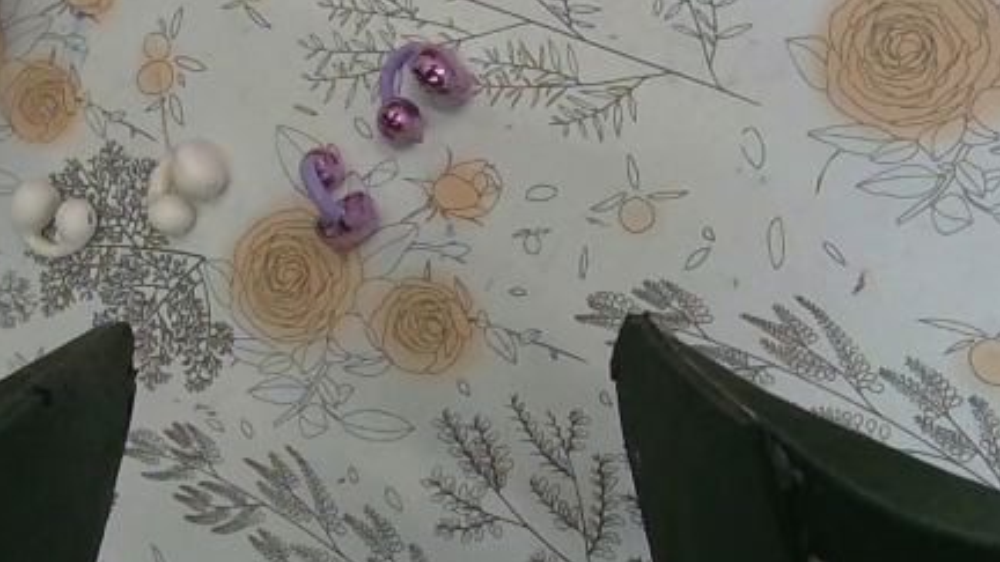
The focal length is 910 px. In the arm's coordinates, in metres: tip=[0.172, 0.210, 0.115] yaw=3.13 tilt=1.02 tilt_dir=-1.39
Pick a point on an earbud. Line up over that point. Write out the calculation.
Earbud: at (40, 206)
Spot straight below the gripper: (493, 341)
Offset right in the image ≈ -0.138 m
Offset up in the image ≈ 0.040 m
Image right, in the arm's axes = (cos(yaw), sin(yaw)) = (cos(3.13), sin(3.13)) = (-1.000, 0.012)
Image up, in the arm's axes = (-sin(yaw), cos(yaw)) = (-0.012, -1.000)
Move = offset right * image right + offset up * image up = -0.138 * (-1.000, 0.012) + 0.040 * (-0.012, -1.000) = (0.138, -0.042) m
Goal = tip + move = (0.172, 0.210) + (0.138, -0.042) = (0.310, 0.168) m
Length of the move = sqrt(0.138^2 + (-0.042)^2) = 0.144 m
Lined up to begin with (within 0.02 m)? 0.144 >= 0.02, so no
